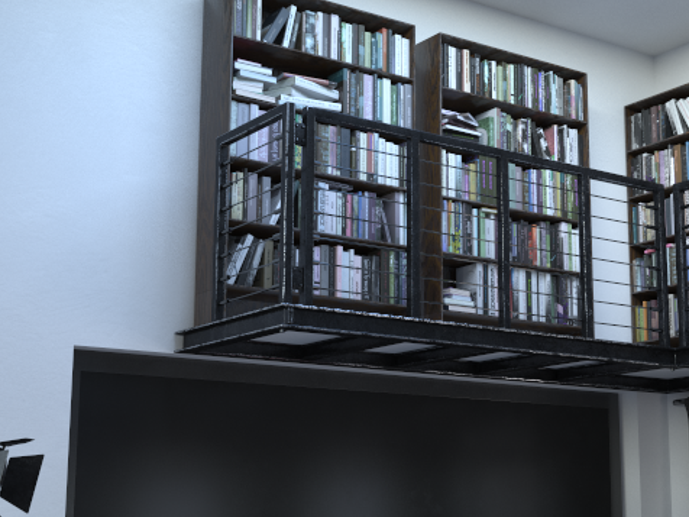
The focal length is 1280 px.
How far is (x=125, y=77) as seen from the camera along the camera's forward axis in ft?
19.3

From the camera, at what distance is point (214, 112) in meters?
5.93

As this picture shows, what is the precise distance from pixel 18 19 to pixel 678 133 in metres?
3.72

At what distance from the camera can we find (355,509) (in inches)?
248

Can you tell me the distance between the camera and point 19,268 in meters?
5.46

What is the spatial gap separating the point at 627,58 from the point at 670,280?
4.82 feet

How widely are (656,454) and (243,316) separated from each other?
3159mm

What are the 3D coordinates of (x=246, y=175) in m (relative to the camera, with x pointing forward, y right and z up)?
(5.47, -0.41, 0.35)

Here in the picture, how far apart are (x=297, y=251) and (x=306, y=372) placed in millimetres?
686

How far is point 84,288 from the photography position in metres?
5.60

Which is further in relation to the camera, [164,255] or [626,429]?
[626,429]

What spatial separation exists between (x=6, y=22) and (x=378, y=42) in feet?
5.89

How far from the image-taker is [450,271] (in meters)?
6.70

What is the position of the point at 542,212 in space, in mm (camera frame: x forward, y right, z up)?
(6770, 1051, 246)

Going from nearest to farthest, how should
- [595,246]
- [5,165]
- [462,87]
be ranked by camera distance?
[5,165] < [462,87] < [595,246]

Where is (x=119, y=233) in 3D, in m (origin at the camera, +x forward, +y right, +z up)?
(5.73, -0.99, 0.11)

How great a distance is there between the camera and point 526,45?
730cm

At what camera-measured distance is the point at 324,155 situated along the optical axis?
20.0ft

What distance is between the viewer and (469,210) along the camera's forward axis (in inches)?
256

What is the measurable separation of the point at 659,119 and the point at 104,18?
10.9 feet

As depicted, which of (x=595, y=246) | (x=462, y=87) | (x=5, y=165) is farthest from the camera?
(x=595, y=246)

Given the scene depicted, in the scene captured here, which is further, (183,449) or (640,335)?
(640,335)
